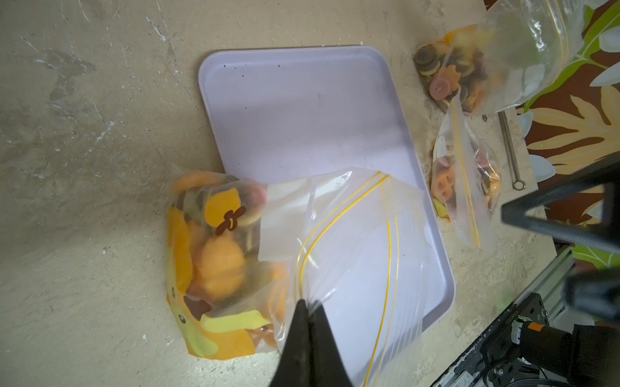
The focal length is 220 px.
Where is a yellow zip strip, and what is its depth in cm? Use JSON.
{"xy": [388, 269], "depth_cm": 29.7}
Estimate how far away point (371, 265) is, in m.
0.287
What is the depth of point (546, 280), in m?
0.457
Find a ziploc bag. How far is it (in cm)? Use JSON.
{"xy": [466, 178], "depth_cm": 27.5}
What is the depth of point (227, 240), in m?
0.139
